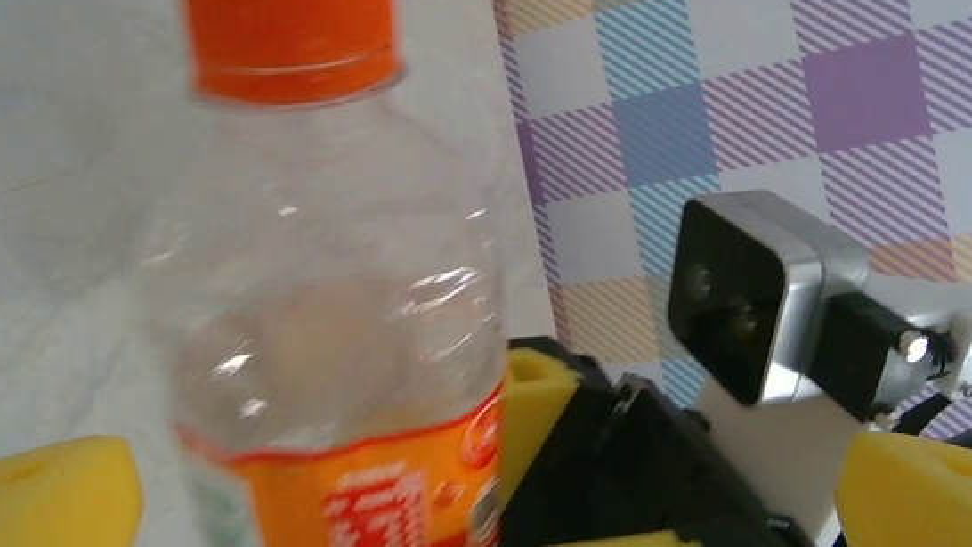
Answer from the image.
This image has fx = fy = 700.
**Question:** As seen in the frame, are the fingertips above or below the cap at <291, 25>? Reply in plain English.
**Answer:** The fingertips appear below the cap at <291, 25> in the frame.

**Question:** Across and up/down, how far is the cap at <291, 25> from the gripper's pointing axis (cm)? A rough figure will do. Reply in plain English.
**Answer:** Go 3 cm left and 5 cm up.

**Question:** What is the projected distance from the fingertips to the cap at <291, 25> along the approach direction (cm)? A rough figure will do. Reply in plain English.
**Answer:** About 3 cm along the axis.

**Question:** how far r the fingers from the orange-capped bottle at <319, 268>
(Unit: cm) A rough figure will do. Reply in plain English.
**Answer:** 4 cm, roughly.

